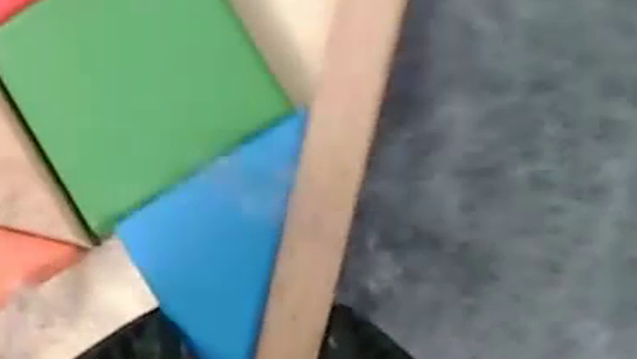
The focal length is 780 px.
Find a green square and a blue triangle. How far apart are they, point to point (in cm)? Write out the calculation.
Green square: pixel (136, 64), depth ≈ 13.5 cm
Blue triangle: pixel (217, 249), depth ≈ 13.6 cm
Difference across the image ≈ 3.5 cm
Depth difference = 13.6 - 13.5 = 0.1 cm
Straight-line distance = sqrt(difference across the image^2 + depth difference^2) = sqrt(3.5^2 + 0.1^2) = 3.5 cm
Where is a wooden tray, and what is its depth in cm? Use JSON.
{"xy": [371, 76], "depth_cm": 12.8}
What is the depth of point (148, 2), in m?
0.13
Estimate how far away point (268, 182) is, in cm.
13.5
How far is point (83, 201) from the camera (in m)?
0.14
